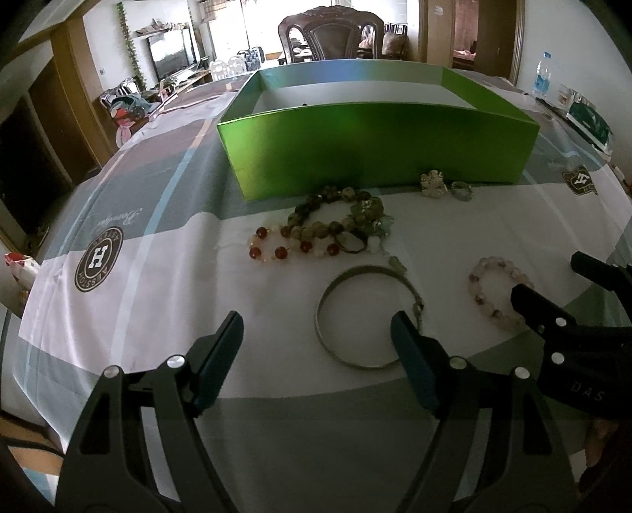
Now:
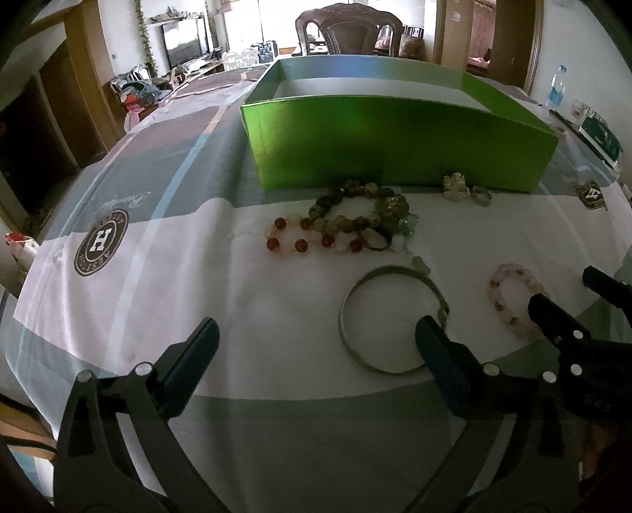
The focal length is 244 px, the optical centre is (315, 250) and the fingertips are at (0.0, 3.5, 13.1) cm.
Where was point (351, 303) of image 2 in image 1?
[327, 304]
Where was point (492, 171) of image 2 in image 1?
[474, 165]
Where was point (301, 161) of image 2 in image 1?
[281, 172]
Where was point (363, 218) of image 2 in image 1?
[336, 223]
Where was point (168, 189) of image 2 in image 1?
[159, 205]
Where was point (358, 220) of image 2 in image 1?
[331, 226]
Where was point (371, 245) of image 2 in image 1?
[347, 248]
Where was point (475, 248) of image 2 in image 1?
[454, 243]
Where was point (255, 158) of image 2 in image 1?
[235, 172]
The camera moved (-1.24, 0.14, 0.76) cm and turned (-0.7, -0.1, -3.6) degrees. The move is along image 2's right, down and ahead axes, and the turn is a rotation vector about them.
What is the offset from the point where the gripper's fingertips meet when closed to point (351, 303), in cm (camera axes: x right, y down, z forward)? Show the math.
Same point in image 1: (327, 304)
Lens distortion: small
With the camera's turn undone = (327, 304) rotated by (0.7, 0.1, 3.6) degrees = (324, 302)
Disparity in x = 324 - 351 = -27 px
Pixels from centre = 324 - 315 = 9 px
Depth = (focal length · move right - pixels from centre · move ahead) / disparity = (244 · (-1.24) - 9 · 0.76) / (-27) = (-302.56 - 6.84) / (-27) = -309.4 / (-27) = 11.5 cm
Right of the camera = (x - centre x) · depth / focal length = (351 - 315) · 11.5 / 244 = 1.7 cm
Down from the camera = (y - centre y) · depth / focal length = (303 - 250) · 11.5 / 244 = 2.5 cm
Offset = (right, down, depth) - fingertips = (1.7, 2.5, 11.5) - (0.0, 3.5, 13.1) = (1.7, -1.0, -1.6) cm
Between the fingers? maybe
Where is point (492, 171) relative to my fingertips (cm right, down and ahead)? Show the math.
Same point in image 1: (474, 165)
Lens distortion: too large to triangulate
Estimated depth ≈ 15.5 cm
Right of the camera ≈ 14.7 cm
Down from the camera ≈ -6.6 cm
Offset = (right, down, depth) - fingertips = (14.7, -6.6, 15.5) - (0.0, 3.5, 13.1) = (14.7, -10.1, 2.4) cm
Between the fingers? no
